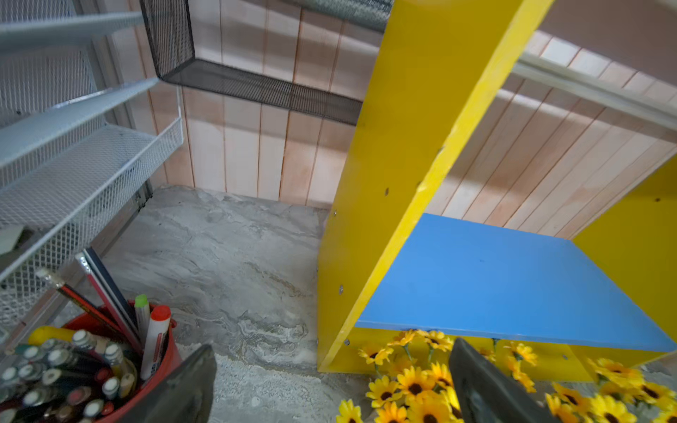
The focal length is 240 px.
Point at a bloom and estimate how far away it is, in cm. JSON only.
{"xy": [384, 388], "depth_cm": 23.8}
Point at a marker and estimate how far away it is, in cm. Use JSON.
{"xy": [158, 326], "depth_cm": 21.0}
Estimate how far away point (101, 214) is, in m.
0.269
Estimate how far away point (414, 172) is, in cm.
14.8
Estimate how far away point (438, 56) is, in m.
0.142
